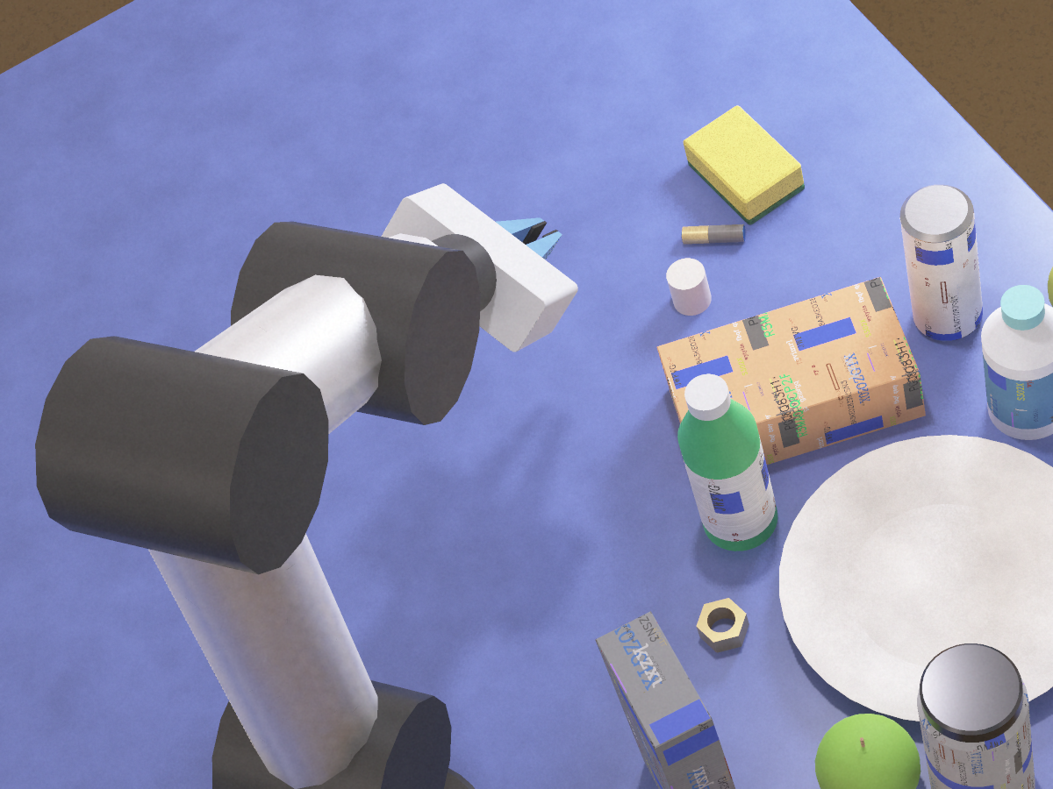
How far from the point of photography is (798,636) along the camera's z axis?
5.416ft

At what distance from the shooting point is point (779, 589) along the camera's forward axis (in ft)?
5.49

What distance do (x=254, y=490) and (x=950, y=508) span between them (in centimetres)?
67.7

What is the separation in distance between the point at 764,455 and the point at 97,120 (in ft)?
2.41

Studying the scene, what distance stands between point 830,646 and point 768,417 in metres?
0.18

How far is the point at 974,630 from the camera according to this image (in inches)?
64.61

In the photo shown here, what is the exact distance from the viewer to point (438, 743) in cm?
149.1

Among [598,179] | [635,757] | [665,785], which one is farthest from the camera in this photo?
[598,179]

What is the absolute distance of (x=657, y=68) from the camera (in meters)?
2.00

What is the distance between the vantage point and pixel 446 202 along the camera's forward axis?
5.146ft

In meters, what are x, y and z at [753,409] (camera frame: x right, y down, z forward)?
(0.167, 0.011, 1.716)

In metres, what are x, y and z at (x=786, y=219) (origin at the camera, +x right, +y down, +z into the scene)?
(0.210, -0.141, 1.882)

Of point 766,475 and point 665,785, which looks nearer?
point 665,785

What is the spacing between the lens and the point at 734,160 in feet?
6.19

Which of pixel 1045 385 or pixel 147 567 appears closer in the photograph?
pixel 1045 385

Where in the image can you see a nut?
(719, 613)

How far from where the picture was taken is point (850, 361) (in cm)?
172.2

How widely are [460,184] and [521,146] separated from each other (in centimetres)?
6.2

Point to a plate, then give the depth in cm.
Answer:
[922,566], 167.8 cm
